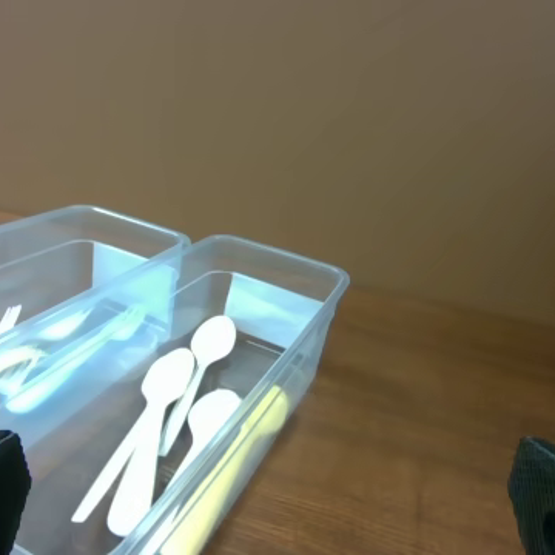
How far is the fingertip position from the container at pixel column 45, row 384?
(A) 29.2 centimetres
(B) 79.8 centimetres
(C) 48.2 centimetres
A
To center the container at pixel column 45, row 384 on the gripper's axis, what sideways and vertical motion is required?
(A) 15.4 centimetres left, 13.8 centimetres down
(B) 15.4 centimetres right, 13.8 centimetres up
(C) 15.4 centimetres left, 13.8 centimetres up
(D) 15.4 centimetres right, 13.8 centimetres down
A
